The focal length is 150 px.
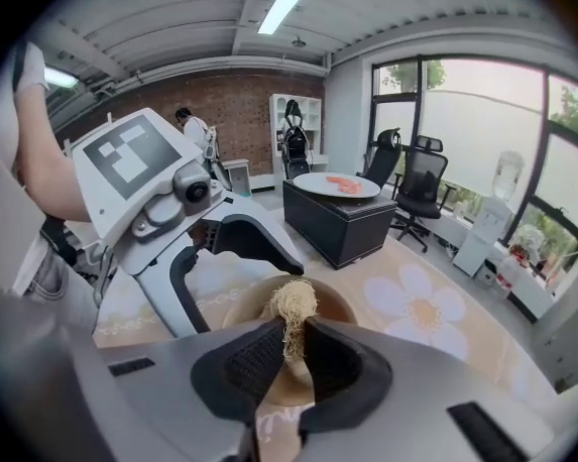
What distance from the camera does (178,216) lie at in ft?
0.33

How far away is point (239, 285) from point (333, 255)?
6.02 inches

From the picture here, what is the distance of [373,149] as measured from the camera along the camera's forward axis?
255.0 centimetres

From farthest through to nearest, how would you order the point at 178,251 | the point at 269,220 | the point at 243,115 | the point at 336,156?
the point at 336,156 → the point at 243,115 → the point at 269,220 → the point at 178,251

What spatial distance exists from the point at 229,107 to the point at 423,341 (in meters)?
3.54

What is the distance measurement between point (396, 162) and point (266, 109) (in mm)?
2850

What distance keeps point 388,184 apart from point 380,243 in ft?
8.60

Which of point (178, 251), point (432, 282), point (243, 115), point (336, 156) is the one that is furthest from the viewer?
point (336, 156)

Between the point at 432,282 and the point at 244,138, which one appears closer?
the point at 432,282

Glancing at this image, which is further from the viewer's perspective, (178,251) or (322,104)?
(322,104)

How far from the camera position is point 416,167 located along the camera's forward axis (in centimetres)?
142.3

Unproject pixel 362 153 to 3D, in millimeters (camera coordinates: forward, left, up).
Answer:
(2637, -1416, 1534)

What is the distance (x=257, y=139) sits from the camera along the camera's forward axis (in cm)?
284.2

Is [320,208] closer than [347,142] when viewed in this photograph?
Yes

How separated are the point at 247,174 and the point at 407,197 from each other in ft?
8.27

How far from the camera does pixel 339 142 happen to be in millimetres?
2876

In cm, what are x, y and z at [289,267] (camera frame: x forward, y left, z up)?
(15.7, 0.0, -3.9)

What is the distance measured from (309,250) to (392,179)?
2.70 meters

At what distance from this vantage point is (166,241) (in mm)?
99

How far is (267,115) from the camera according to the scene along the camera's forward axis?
2.66m

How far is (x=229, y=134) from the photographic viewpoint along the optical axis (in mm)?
2594

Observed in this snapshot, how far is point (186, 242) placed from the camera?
108 millimetres

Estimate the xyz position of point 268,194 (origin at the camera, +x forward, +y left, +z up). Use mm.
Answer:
(3123, 421, 767)
